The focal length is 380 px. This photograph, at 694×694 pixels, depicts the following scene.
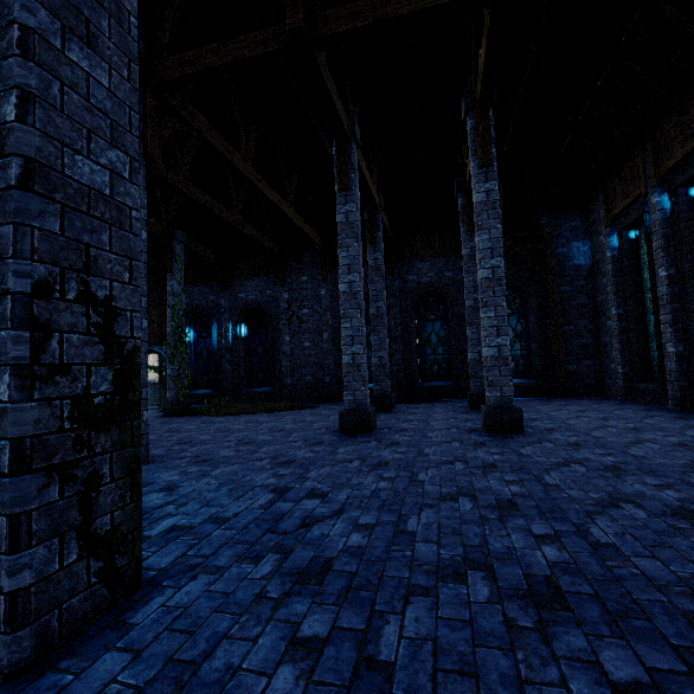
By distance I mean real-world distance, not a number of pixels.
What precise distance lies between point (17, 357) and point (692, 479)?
248 inches

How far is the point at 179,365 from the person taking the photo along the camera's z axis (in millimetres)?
14227

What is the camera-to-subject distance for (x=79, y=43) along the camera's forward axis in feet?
7.71

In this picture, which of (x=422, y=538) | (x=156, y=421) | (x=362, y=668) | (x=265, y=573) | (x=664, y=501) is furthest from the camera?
(x=156, y=421)

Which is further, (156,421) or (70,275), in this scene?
(156,421)

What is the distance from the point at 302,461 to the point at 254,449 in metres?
1.52

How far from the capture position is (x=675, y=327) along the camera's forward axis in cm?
956

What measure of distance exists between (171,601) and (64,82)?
10.7 ft

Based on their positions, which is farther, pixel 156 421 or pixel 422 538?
pixel 156 421

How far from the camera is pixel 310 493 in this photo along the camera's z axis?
455cm

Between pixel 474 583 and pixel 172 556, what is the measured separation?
2340mm

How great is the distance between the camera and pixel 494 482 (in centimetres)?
455

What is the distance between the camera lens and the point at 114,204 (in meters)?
2.54

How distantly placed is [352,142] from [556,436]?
25.0 ft

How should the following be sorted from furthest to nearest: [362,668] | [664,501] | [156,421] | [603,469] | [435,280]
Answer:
[435,280]
[156,421]
[603,469]
[664,501]
[362,668]

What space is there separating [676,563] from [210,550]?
3.45 metres

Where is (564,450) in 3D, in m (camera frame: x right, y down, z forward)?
(3.40, 1.62, 5.97)

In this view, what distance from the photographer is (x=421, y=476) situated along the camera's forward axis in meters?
4.92

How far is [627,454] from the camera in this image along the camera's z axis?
18.3 ft

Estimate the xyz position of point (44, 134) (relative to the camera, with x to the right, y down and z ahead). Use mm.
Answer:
(-1700, -1196, 2102)

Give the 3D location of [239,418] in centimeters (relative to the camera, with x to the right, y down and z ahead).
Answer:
(-342, 227, 1207)

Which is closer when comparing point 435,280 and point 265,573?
point 265,573

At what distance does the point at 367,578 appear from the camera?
103 inches
